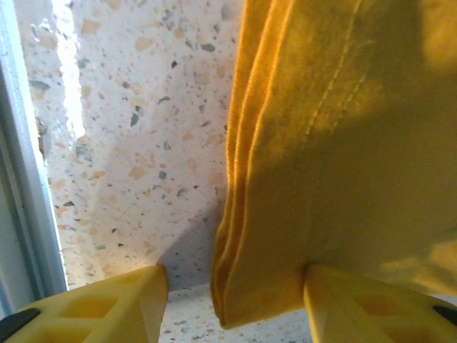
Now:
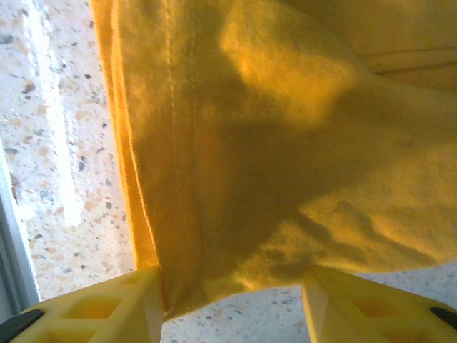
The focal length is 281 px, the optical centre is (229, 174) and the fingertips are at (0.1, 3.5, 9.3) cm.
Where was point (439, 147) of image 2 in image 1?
out of view
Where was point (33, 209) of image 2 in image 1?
[65, 168]
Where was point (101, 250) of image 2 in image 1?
[145, 228]
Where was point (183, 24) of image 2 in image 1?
out of view
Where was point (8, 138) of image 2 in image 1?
[37, 65]
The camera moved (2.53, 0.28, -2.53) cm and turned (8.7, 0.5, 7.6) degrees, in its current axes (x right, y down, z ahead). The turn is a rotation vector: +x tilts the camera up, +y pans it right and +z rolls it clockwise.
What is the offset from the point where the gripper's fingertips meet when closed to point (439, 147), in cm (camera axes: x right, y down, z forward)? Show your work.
Same point in image 1: out of view, so can't triangulate
Depth by eye ≈ 11.5 cm
Right of the camera = (x - centre x) * depth / focal length = (439 - 229) * 11.5 / 281 = 8.6 cm
Down from the camera = (y - centre y) * depth / focal length = (147 - 174) * 11.5 / 281 = -1.1 cm
Offset = (right, down, depth) - fingertips = (8.6, -1.1, 11.5) - (0.1, 3.5, 9.3) = (8.5, -4.6, 2.2) cm
Between the fingers? no
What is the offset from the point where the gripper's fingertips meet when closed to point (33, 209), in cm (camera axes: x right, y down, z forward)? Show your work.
Same point in image 1: (65, 168)
Lens distortion: small
With the camera's turn undone = (65, 168) rotated by (-8.7, -0.5, -7.6) degrees = (63, 233)
Disparity in x = 63 - 33 = 30 px
Pixels from centre = 63 - 229 = -166 px
Depth = (focal length * move right - pixels from centre * move ahead) / disparity = (281 * 2.53 - (-166) * (-2.53)) / 30 = (710.93 - 419.98) / 30 = 290.95 / 30 = 9.7 cm
Right of the camera = (x - centre x) * depth / focal length = (33 - 229) * 9.7 / 281 = -6.8 cm
Down from the camera = (y - centre y) * depth / focal length = (209 - 174) * 9.7 / 281 = 1.2 cm
Offset = (right, down, depth) - fingertips = (-6.8, 1.2, 9.7) - (0.1, 3.5, 9.3) = (-6.9, -2.3, 0.4) cm
Between the fingers? no
